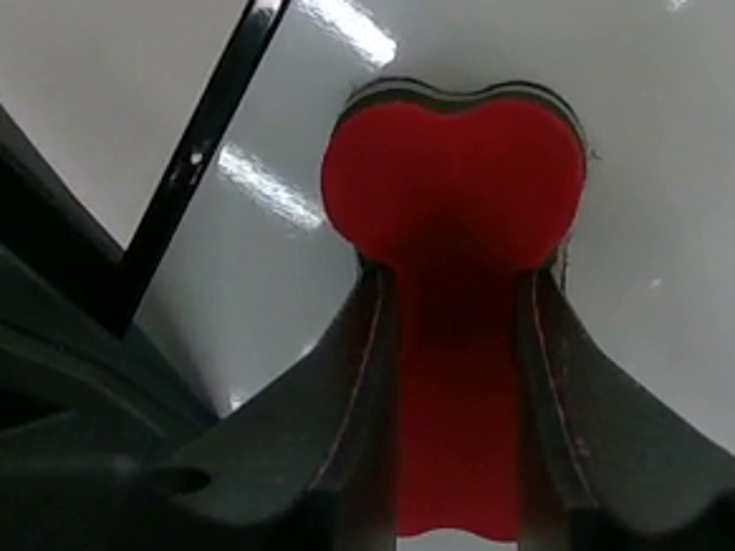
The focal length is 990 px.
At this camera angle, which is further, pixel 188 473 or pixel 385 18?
pixel 385 18

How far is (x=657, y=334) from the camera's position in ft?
0.58

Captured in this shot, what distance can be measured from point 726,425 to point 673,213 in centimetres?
4.5

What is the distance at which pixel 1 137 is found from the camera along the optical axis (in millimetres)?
166

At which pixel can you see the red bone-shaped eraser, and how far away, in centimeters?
[453,203], 15.0 centimeters

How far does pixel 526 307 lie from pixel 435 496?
0.05 m

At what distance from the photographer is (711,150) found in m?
0.16

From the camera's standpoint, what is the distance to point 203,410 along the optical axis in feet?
0.64

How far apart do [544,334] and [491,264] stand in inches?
1.64

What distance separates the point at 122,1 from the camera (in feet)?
1.05

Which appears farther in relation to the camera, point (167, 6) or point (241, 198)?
point (167, 6)

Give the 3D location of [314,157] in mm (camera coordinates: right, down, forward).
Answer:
(-9, -20, 170)

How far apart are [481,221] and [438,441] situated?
37 millimetres

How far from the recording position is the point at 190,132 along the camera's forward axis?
17.3 cm

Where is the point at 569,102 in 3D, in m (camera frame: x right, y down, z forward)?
(0.033, -0.028, 0.157)

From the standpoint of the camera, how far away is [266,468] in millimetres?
80

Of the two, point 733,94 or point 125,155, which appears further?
point 125,155

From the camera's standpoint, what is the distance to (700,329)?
0.18 metres
